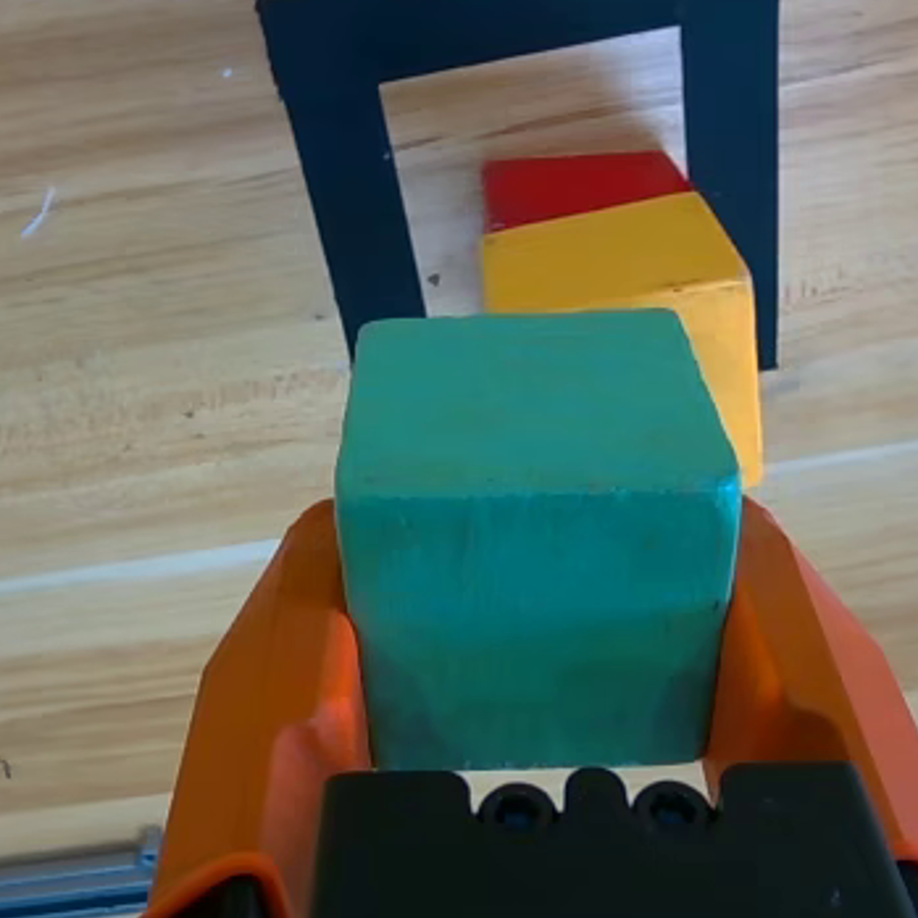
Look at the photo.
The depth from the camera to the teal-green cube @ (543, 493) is 10 centimeters.
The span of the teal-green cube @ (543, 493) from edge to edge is 4 centimeters.
